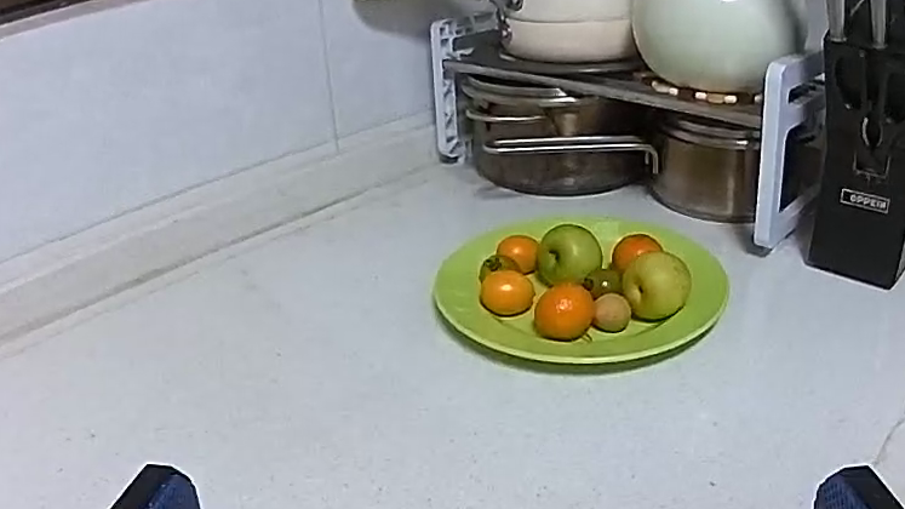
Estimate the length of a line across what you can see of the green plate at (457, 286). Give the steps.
Actual size ≈ 22.1 cm
Opposite edges: (434, 290), (728, 290)
Size in the image = 728 - 434 = 294 px
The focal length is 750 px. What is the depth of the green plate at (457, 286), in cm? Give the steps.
Distance from the camera = focal length * actual size / size in the image = 750 * 22.1 / 294 = 56.4 cm
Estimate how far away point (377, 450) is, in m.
0.43
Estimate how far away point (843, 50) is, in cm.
50.0
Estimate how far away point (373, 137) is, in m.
0.80
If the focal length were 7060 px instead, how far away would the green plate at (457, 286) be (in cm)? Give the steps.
Distance from the camera = focal length * actual size / size in the image = 7060 * 22.1 / 294 = 530.7 cm
